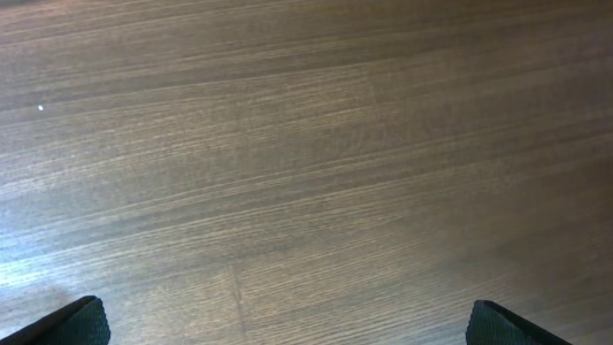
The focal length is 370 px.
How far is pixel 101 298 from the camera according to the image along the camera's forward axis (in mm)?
296

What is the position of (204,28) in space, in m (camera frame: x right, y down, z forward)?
(-0.099, -0.139, 0.356)

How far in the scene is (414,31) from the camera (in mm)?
383

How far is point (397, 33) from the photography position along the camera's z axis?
380mm

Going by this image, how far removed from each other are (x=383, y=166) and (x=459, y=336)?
0.534ft

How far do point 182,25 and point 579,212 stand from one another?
0.419 m

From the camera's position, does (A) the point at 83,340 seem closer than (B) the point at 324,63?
Yes

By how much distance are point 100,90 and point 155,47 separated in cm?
6.4

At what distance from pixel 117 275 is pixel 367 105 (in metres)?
0.269

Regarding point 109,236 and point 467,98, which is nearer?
point 109,236

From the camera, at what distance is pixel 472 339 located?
9.5 centimetres

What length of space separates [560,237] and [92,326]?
39.8 centimetres

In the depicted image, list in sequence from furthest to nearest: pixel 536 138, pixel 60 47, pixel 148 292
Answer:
pixel 536 138 → pixel 60 47 → pixel 148 292

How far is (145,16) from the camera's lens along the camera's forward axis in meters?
0.351

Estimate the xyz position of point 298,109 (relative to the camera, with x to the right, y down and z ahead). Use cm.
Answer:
(-0.8, -5.8, 35.1)

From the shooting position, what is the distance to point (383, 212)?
13.42 inches

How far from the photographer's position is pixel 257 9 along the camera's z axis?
367mm

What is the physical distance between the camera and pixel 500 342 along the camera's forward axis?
0.270ft

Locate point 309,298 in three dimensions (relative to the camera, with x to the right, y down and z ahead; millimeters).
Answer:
(3, 108, 317)

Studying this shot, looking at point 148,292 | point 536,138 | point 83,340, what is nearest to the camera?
point 83,340

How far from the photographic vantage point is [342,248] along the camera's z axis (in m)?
0.329

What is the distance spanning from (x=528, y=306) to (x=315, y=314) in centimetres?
19.3

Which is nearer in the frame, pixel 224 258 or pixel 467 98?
pixel 224 258
